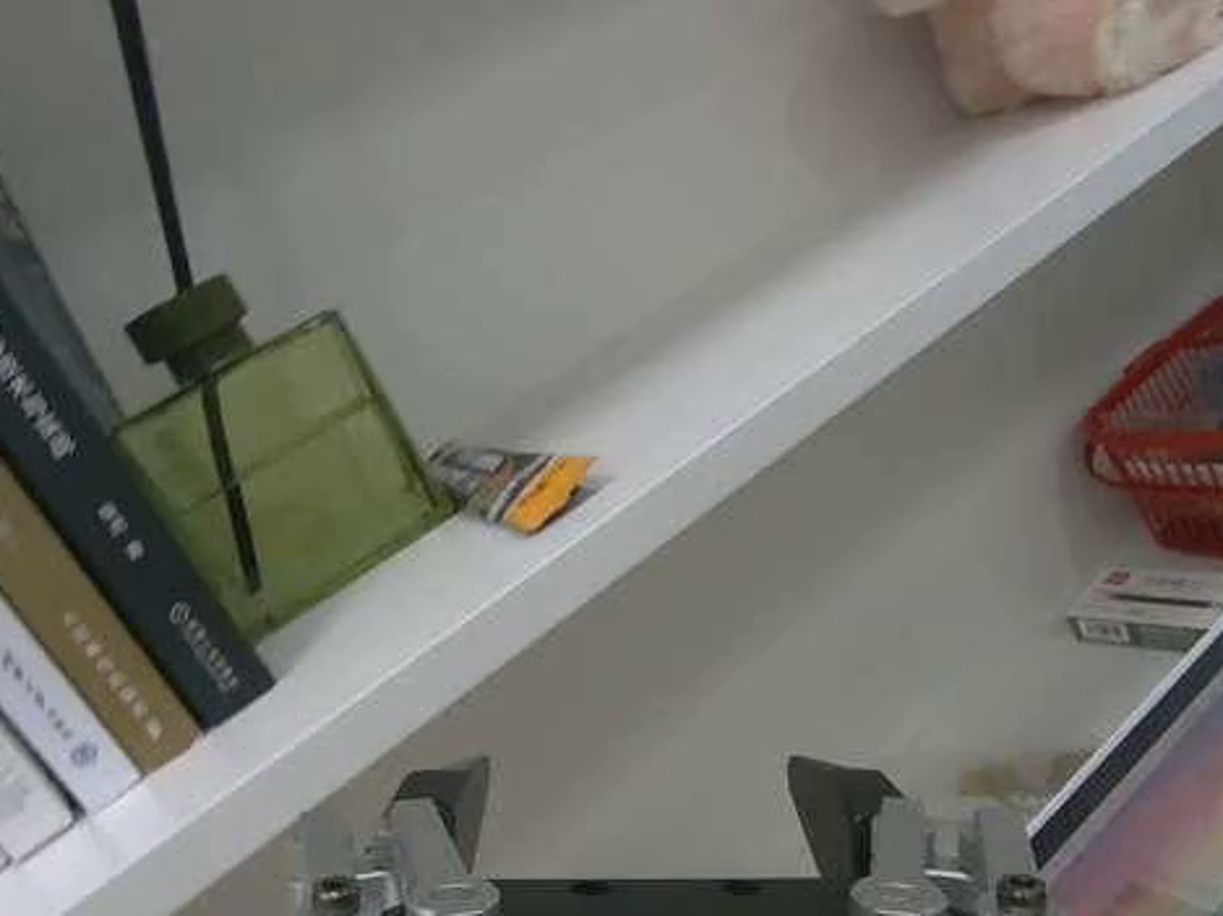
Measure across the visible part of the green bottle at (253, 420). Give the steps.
Actual span: about 11.3 cm
Opposite edges: (175, 299), (354, 575)
Apparent span = sqrt((354 - 175)^2 + (575 - 299)^2) = 329 px
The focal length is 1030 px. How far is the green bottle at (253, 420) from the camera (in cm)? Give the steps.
Depth = focal length * actual span / apparent span = 1030 * 11.3 / 329 = 35.4 cm
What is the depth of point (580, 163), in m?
0.548
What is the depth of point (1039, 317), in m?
0.734
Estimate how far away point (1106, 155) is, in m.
0.401
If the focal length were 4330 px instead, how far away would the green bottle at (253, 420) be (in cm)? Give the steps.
Depth = focal length * actual span / apparent span = 4330 * 11.3 / 329 = 148.7 cm
